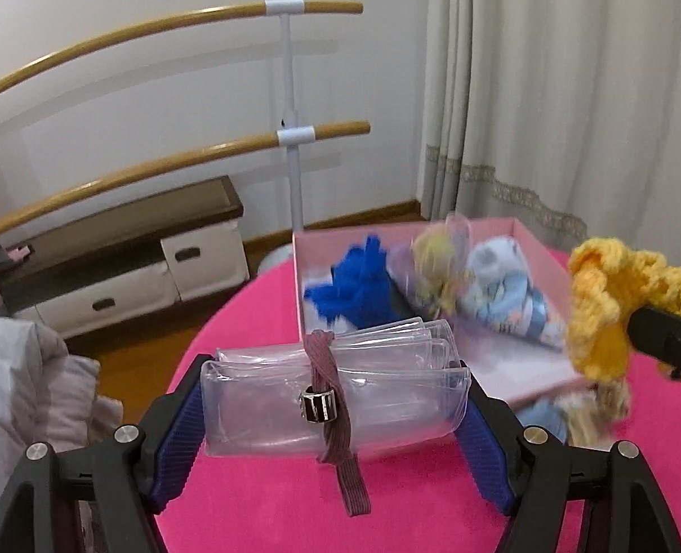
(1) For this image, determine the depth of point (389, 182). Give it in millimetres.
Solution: Approximately 1969 mm.
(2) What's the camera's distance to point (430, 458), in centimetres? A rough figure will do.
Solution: Maybe 28 cm.
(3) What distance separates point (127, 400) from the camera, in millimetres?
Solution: Depth: 1136 mm.
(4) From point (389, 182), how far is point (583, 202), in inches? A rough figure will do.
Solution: Straight line: 45 in.
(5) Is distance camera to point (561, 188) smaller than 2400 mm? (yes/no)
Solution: Yes
